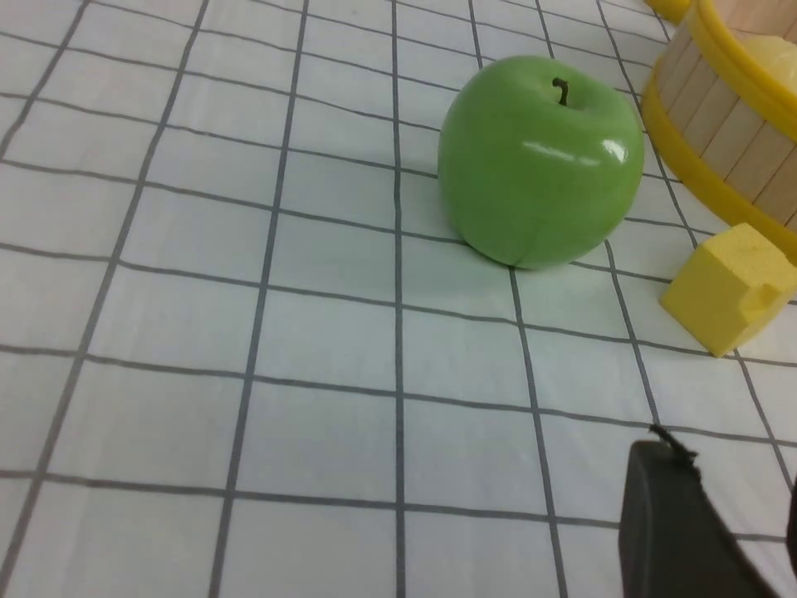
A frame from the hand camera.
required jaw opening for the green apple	7.8 centimeters
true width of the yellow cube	4.8 centimeters
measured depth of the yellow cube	28.9 centimeters
